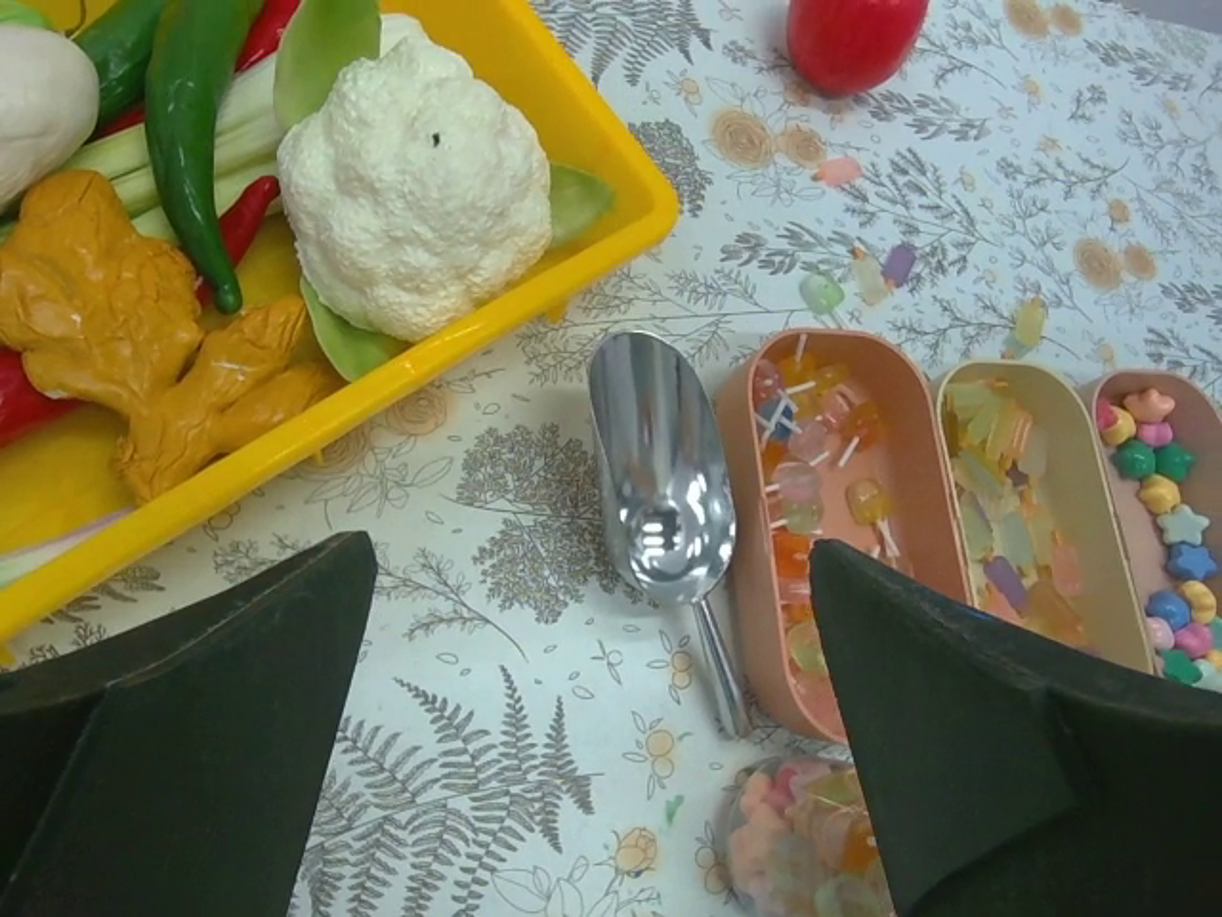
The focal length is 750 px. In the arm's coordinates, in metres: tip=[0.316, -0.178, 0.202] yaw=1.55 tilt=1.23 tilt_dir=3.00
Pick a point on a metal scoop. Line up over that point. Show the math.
Metal scoop: at (669, 507)
Going straight down, the gripper lands at: (452, 641)
Gap right in the image ≈ 0.078 m
Gap up in the image ≈ 0.053 m
Image right, in the arm's axes = (cos(yaw), sin(yaw)) = (cos(1.55), sin(1.55)) = (0.021, 1.000)
Image up, in the arm's axes = (-sin(yaw), cos(yaw)) = (-1.000, 0.021)
Move = gap right * image right + gap up * image up = 0.078 * (0.021, 1.000) + 0.053 * (-1.000, 0.021) = (-0.051, 0.079) m
New position = tip + move = (0.316, -0.178) + (-0.051, 0.079) = (0.265, -0.099) m
Distance to move = sqrt((-0.051)^2 + 0.079^2) = 0.094 m
Lined up before moving (within 0.02 m)? 0.094 >= 0.02, so no
